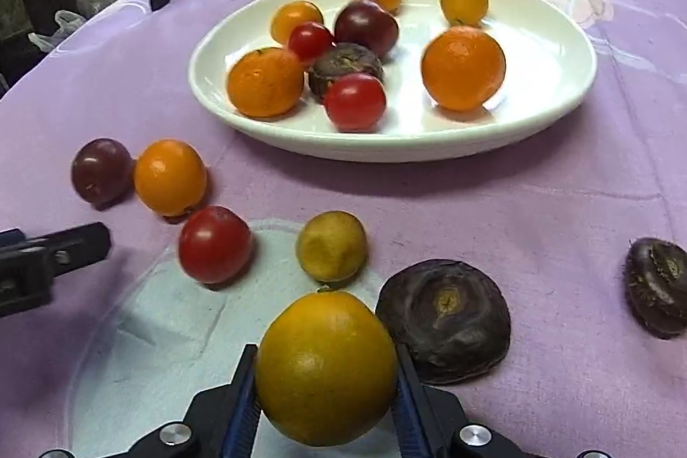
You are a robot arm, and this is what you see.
Someone facing the camera is told to glance toward the white oval plate at (548, 51). With 12 o'clock straight ahead, should they glance nearer 3 o'clock or 9 o'clock? Answer: 9 o'clock.
Suppose the camera faces due south. Is the red tomato at (214, 240) on the west or east side of the cherry tomato at (356, 97)? Answer: East.
To centre the white oval plate at (548, 51) by trimming the frame, which side should I trim, right or left? Answer: Left.
For a vector drawn from the cherry tomato at (356, 97) to the red tomato at (214, 240) in image coordinates, does its horizontal component point left or right? Answer: Left.
